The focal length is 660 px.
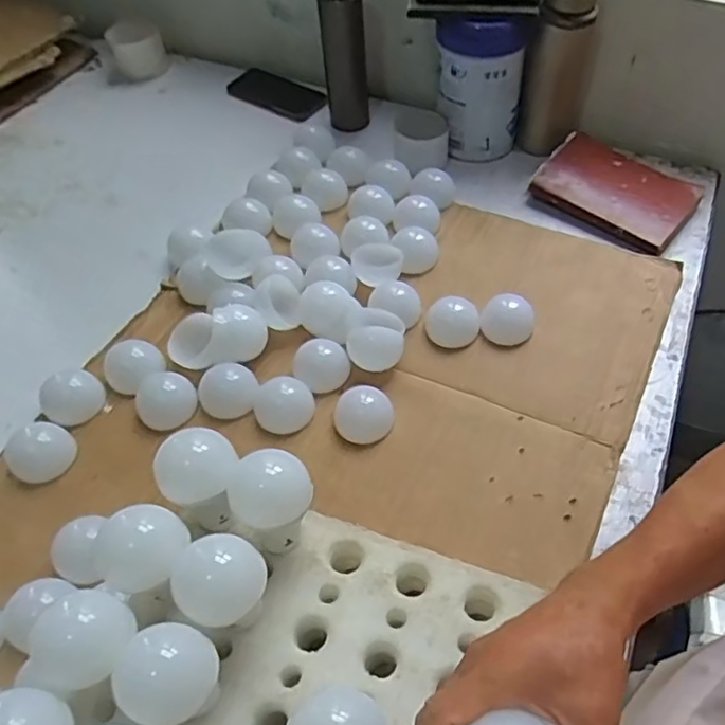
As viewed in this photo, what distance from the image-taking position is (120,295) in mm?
920

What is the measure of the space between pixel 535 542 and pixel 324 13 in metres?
0.779

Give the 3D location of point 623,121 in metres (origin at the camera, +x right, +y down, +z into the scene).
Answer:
(0.397, -0.355, 0.985)

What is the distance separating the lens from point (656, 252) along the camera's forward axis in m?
0.868

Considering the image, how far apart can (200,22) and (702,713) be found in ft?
4.261

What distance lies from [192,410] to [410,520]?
0.277 meters

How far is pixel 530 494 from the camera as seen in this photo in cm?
65.9

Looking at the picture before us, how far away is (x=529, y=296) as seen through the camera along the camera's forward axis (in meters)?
0.806

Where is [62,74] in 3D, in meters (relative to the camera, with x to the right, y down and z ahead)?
(-0.493, -0.474, 1.218)

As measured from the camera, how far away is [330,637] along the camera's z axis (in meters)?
0.518

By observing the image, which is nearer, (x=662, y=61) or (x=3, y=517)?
(x=3, y=517)

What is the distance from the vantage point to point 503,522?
25.41 inches

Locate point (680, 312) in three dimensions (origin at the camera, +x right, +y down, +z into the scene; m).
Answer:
(0.413, -0.061, 0.817)

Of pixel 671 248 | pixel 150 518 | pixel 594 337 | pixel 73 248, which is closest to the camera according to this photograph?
pixel 150 518

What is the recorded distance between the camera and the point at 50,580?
24.54 inches

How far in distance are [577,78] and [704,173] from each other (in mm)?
238

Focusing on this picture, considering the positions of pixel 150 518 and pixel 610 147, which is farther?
pixel 610 147

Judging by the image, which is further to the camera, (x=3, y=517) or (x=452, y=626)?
(x=3, y=517)

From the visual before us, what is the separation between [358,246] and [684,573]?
0.620 metres

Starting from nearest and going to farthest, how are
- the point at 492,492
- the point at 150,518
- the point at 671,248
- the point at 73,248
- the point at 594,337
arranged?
the point at 150,518
the point at 492,492
the point at 594,337
the point at 671,248
the point at 73,248

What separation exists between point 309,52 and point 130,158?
0.374 meters

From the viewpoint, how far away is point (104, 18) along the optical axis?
1325 millimetres

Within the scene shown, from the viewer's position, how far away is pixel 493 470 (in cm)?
68.1
